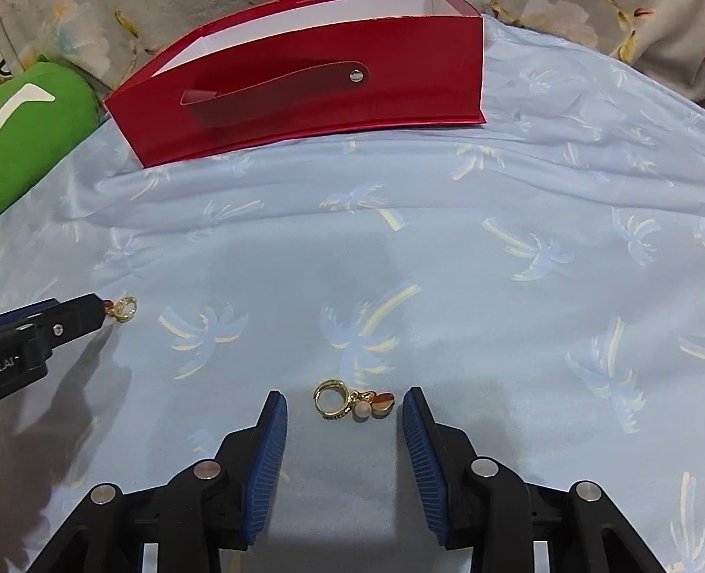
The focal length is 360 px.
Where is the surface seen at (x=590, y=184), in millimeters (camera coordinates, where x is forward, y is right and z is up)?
(201, 163, 73)

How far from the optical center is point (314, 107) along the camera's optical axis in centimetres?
26.0

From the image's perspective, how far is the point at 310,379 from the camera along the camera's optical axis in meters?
0.135

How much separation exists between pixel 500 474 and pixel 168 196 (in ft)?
0.919

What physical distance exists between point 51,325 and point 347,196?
0.175m

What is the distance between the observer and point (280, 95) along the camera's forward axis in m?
0.230

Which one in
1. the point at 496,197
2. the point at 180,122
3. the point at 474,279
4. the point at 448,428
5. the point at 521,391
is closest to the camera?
the point at 448,428

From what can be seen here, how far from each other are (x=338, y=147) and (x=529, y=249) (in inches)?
5.90

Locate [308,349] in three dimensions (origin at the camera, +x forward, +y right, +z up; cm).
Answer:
(14.5, -1.8, -2.6)

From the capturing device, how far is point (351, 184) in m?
0.221

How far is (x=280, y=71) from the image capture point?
9.14 inches

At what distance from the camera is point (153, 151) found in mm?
290

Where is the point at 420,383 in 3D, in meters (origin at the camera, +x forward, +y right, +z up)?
(0.128, 0.025, -0.036)

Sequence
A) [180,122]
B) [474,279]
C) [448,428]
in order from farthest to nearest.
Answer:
[180,122], [474,279], [448,428]

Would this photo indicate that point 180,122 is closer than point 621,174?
No

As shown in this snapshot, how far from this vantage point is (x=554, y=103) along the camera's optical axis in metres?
0.286

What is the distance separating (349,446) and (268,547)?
0.152 feet

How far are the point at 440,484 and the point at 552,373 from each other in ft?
0.253

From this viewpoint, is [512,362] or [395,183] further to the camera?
[395,183]

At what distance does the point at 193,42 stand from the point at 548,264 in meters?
0.493

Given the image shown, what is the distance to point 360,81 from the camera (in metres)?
0.238

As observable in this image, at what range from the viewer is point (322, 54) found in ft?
0.724

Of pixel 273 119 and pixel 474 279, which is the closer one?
pixel 474 279
